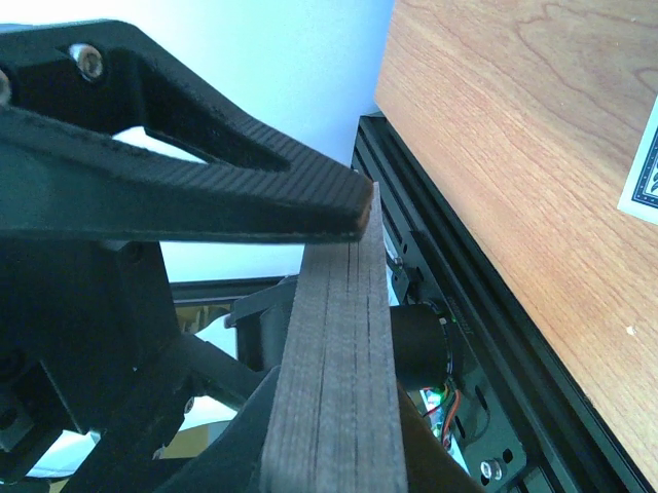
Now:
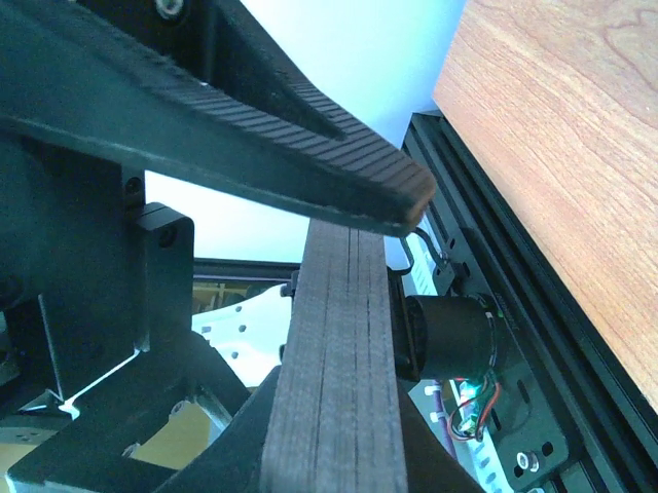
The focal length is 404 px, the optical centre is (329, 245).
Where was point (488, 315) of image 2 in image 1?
[442, 322]
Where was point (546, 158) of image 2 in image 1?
[479, 158]
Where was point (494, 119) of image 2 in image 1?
[429, 120]
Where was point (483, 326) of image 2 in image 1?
[438, 333]
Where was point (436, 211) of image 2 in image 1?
[390, 216]
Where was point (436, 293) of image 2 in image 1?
[396, 299]
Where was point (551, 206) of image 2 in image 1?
[488, 207]
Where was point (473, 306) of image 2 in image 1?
[427, 313]
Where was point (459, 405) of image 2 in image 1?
[428, 412]
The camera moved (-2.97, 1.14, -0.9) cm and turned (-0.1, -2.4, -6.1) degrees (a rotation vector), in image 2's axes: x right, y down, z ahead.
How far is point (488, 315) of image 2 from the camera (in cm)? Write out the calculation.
In image 1: (442, 322)
Lens distortion: small
With the camera's turn undone = (442, 322) rotated by (0.1, 2.4, 6.1) degrees = (451, 335)
Parallax in x = 451 − 488 = -37 px
Pixels from centre = 451 − 329 = 122 px
Depth = (focal length × move right − pixels from centre × move ahead) ÷ parallax = (404 × (-2.97) − 122 × (-0.9)) ÷ (-37) = (-1199.88 − (-109.8)) ÷ (-37) = -1090.08 ÷ (-37) = 29.5 cm
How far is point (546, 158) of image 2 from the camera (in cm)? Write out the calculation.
In image 1: (479, 158)
Lens distortion: small
With the camera's turn undone = (479, 158) rotated by (0.1, 2.4, 6.1) degrees = (507, 173)
Parallax in x = 507 − 546 = -39 px
Pixels from centre = 507 − 329 = 178 px
Depth = (focal length × move right − pixels from centre × move ahead) ÷ parallax = (404 × (-2.97) − 178 × (-0.9)) ÷ (-39) = (-1199.88 − (-160.2)) ÷ (-39) = -1039.68 ÷ (-39) = 26.7 cm
